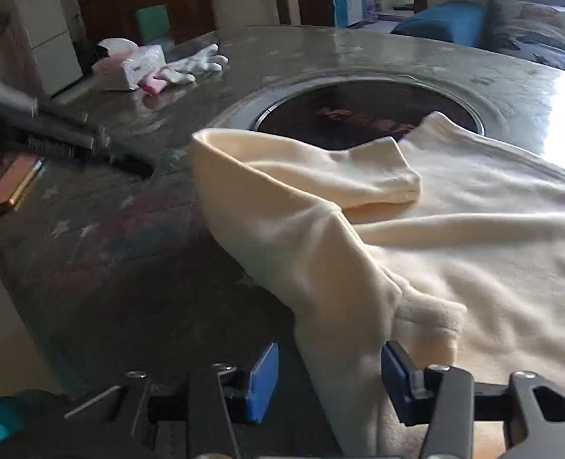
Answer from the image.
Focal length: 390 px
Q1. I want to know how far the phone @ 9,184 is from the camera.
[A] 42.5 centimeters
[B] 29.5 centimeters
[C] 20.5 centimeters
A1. [A] 42.5 centimeters

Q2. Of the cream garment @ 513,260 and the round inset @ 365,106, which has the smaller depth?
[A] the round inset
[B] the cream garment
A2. [B] the cream garment

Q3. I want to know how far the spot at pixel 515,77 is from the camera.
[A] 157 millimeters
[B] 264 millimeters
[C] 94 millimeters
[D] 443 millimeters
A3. [D] 443 millimeters

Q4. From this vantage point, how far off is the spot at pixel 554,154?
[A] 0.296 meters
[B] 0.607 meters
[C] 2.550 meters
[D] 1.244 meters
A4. [A] 0.296 meters

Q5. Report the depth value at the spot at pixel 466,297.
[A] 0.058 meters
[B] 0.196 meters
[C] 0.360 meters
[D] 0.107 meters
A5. [B] 0.196 meters

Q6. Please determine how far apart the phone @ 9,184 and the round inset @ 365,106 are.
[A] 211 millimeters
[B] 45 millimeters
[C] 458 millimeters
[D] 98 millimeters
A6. [C] 458 millimeters

